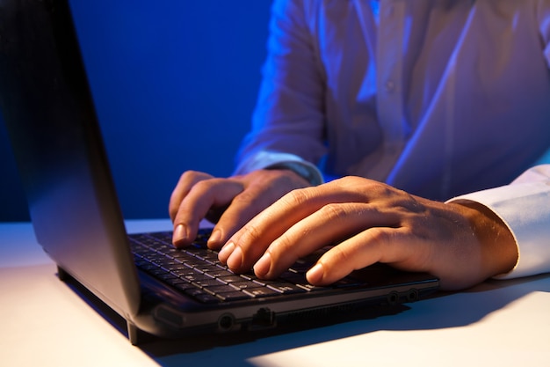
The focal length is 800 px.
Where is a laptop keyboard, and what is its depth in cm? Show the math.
Location: (212, 273)
Edges: (134, 255), (358, 285)
Span in pixels = √((358 - 134)² + (285 - 255)²) = 226 px
Physical span ≈ 13.5 cm
Depth = focal length · physical span / span in pixels = 800 · 13.5 / 226 = 47.8 cm
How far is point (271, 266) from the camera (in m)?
0.47
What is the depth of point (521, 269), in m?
0.55
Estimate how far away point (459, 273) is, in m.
0.52
